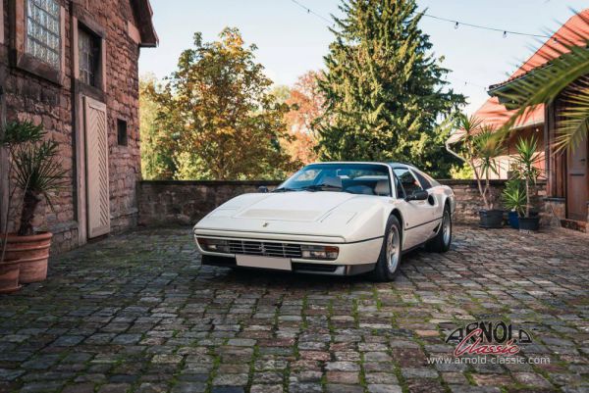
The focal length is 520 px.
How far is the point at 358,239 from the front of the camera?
468cm

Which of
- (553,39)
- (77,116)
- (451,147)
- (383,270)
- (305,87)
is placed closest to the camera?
(553,39)

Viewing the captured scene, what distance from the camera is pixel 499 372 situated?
2.80 metres

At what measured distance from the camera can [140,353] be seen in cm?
315

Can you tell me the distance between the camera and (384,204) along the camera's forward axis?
17.1 ft

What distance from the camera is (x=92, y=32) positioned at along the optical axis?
9383mm

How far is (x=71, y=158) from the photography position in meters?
8.27

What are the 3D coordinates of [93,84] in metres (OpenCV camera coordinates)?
(-3.75, -2.09, 9.78)

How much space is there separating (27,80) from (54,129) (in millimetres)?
929

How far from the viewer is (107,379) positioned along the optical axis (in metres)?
2.73

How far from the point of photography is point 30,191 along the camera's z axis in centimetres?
549

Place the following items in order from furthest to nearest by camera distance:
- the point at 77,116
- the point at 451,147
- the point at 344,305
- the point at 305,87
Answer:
1. the point at 305,87
2. the point at 451,147
3. the point at 77,116
4. the point at 344,305

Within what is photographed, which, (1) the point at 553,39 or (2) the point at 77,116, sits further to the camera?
(2) the point at 77,116

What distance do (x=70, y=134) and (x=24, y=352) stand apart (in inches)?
226

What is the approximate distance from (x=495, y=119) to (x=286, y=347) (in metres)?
1.81

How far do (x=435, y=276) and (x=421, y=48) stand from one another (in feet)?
53.8

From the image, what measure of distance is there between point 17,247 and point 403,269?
4.19 metres

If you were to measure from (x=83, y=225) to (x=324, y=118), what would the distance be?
1432cm

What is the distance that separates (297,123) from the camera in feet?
108

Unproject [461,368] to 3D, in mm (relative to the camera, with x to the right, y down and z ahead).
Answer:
(922, 946, 2885)

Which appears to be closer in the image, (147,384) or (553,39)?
(553,39)

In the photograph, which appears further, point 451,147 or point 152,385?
point 451,147

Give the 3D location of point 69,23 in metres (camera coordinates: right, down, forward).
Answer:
(-3.59, -2.77, 8.34)
